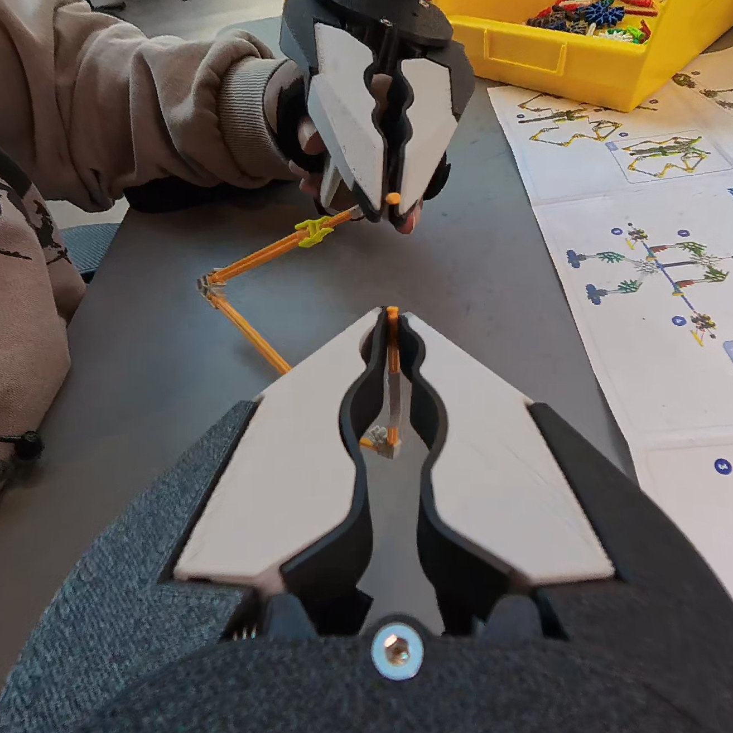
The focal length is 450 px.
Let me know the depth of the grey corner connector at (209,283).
The camera is 24.4 centimeters from the grey corner connector at (209,283).
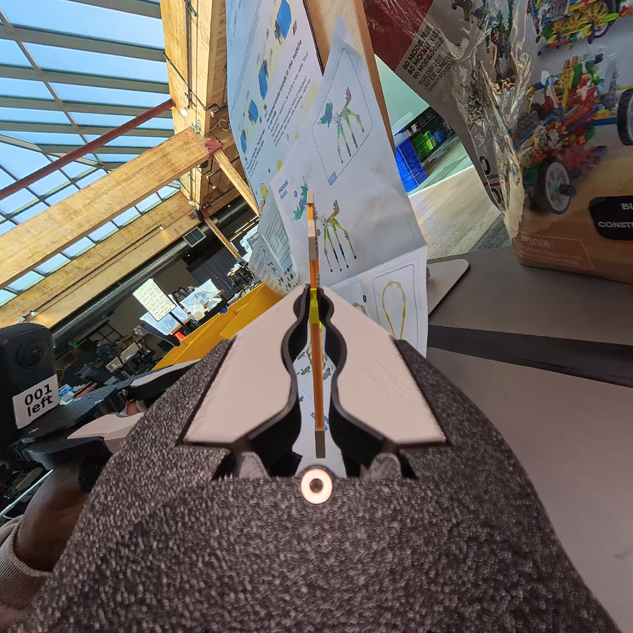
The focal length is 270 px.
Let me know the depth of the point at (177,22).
The camera is 345.8 centimeters from the point at (177,22).
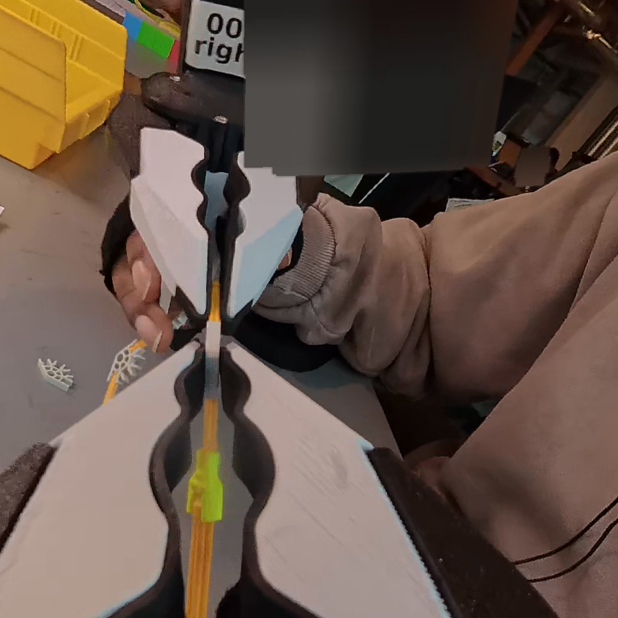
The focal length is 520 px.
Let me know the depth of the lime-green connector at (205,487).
The camera is 13.0 centimeters from the lime-green connector at (205,487).
